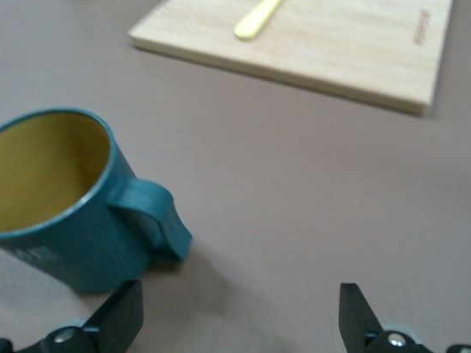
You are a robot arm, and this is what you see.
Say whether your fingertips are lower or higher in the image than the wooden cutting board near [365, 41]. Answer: In the image, the fingertips appear lower than the wooden cutting board near [365, 41].
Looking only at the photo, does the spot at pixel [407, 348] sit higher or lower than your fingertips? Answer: The spot at pixel [407, 348] is lower in the photo.
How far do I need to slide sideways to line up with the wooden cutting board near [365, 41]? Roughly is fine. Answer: 5 in to the right, roughly.
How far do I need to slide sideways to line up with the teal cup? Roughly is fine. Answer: 5 in to the left, roughly.
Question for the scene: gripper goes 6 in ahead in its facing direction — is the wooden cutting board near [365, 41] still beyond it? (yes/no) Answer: yes
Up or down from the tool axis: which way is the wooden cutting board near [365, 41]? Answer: You'd move up.
